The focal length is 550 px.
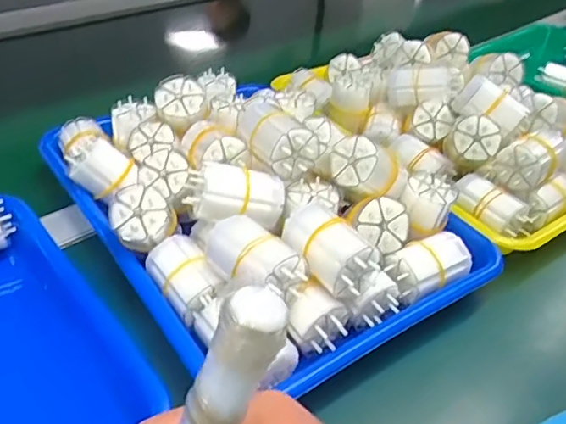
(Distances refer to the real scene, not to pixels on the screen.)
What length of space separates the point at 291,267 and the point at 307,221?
1.75 inches

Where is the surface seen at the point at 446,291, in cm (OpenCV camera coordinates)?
(11.5, 5.6, 39.0)

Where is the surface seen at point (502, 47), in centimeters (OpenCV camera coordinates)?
(34.7, -26.1, 87.9)

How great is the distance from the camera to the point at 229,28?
2561 millimetres

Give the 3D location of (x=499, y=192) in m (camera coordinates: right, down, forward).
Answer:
(0.177, -0.016, 0.454)

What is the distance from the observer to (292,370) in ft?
1.065

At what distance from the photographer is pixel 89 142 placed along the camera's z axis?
1.374ft

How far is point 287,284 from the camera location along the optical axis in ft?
1.059

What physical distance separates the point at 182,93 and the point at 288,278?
20.1cm

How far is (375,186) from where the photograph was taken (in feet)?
1.319

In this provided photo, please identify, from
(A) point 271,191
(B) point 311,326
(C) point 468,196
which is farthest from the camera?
(C) point 468,196

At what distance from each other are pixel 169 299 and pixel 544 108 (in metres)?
0.372

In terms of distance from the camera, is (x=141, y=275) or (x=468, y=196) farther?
(x=468, y=196)

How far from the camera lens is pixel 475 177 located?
0.475m

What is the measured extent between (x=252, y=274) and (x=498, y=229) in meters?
0.227

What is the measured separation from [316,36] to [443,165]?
1.777 meters

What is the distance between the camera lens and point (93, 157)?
41.2 cm

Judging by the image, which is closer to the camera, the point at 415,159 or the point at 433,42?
the point at 415,159

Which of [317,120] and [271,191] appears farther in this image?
[317,120]

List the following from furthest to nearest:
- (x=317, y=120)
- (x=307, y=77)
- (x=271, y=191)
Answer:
(x=307, y=77)
(x=317, y=120)
(x=271, y=191)

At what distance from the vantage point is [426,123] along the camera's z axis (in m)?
0.518

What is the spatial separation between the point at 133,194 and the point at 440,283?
0.215 meters

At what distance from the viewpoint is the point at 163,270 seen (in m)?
0.360
